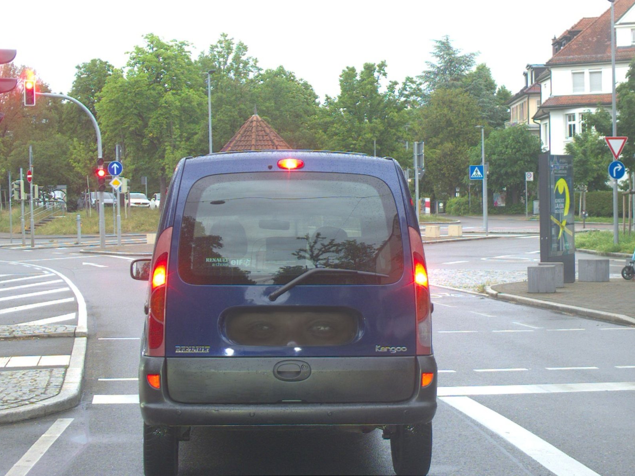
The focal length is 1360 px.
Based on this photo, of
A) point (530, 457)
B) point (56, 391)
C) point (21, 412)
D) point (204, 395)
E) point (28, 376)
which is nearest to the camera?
point (204, 395)

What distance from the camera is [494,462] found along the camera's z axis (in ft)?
27.0

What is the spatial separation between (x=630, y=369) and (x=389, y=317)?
646 cm

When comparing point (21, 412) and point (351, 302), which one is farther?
point (21, 412)

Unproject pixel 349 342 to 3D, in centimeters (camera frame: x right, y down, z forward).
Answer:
(17, 54, 705)

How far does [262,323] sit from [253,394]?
0.37 meters

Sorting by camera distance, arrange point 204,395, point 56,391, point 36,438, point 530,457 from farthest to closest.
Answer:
point 56,391 > point 36,438 > point 530,457 > point 204,395

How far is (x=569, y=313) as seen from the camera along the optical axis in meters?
20.3

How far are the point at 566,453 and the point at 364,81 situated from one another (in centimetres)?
6950

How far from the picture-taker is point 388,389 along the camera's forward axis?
7016 millimetres

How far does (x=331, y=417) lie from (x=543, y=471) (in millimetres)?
1524

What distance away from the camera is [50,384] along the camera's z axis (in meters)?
11.2

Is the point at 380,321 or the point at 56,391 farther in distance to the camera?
the point at 56,391

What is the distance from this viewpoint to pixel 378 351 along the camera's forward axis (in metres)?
7.07

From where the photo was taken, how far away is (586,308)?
19.8 metres

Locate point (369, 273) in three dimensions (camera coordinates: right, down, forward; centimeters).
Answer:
(27, 18, 706)

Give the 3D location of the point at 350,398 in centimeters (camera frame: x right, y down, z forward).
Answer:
(17, 83, 704)

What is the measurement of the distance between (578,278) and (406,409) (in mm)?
19753

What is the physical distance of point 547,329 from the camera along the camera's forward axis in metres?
17.5

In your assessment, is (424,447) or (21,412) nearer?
(424,447)

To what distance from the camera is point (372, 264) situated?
719 centimetres

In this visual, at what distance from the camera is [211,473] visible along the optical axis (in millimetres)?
7493

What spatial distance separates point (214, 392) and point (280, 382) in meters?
0.35
